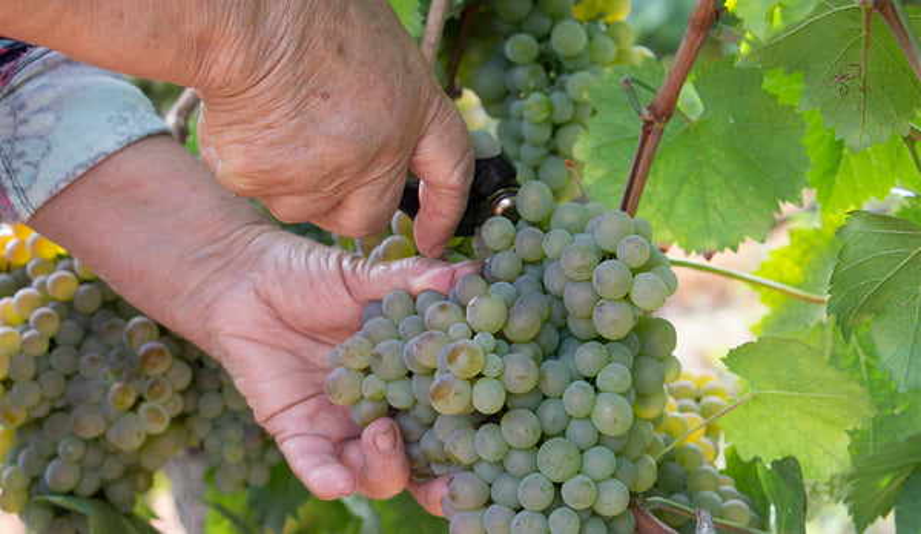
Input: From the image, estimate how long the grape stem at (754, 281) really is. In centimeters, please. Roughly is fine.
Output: 8 centimeters.
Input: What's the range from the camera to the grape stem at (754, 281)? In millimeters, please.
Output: 594 millimeters.
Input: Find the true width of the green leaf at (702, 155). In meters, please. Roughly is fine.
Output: 0.10 meters.
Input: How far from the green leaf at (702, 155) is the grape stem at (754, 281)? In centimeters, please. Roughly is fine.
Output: 8 centimeters.
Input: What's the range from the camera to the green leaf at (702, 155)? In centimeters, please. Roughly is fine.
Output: 55 centimeters.
